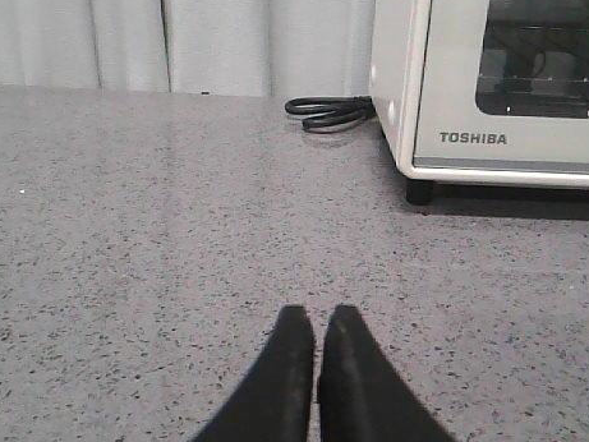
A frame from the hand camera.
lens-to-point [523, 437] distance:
9.3 inches
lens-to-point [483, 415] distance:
9.6 inches
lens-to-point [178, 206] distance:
16.0 inches
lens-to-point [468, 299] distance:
12.4 inches
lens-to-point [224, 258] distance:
13.7 inches
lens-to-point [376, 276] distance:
13.1 inches
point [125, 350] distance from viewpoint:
10.8 inches
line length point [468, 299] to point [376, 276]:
1.9 inches
